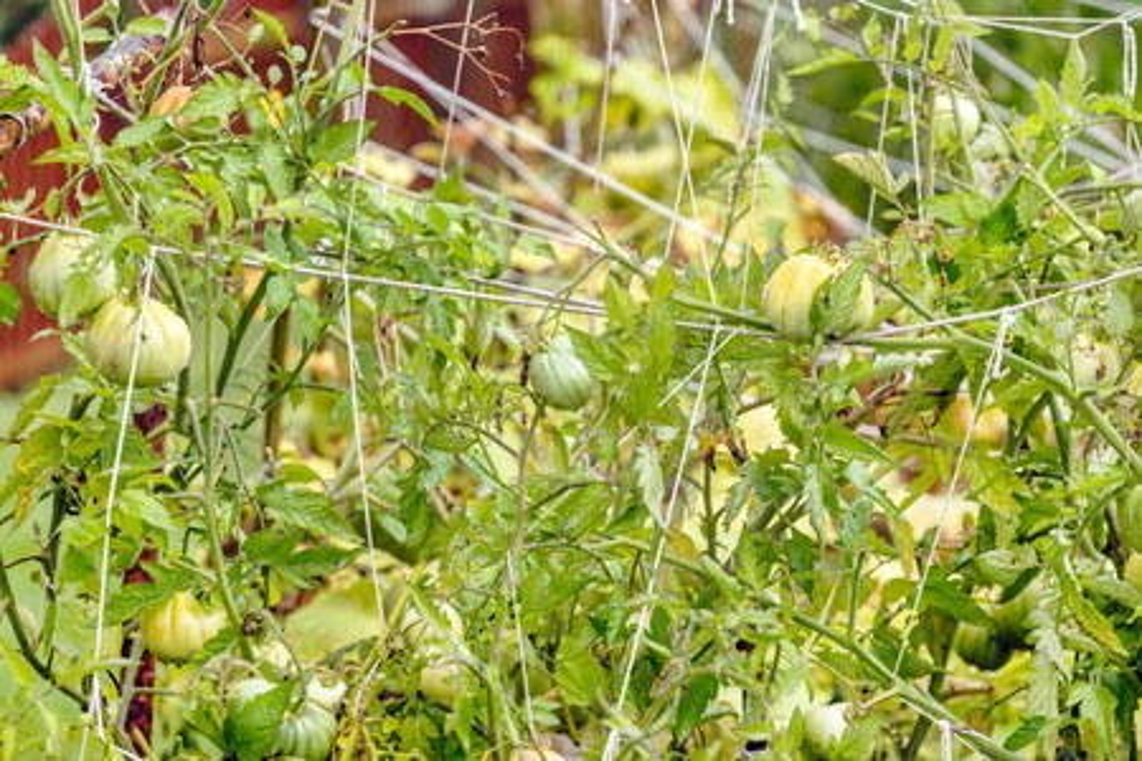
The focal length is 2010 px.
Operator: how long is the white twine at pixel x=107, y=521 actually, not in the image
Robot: about 0.32 metres
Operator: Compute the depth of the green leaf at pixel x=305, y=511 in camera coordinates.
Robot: about 1.45 metres
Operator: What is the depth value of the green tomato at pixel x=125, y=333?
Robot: about 1.36 metres
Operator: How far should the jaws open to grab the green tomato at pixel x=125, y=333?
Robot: about 0.07 metres
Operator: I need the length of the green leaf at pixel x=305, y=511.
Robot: about 0.08 metres
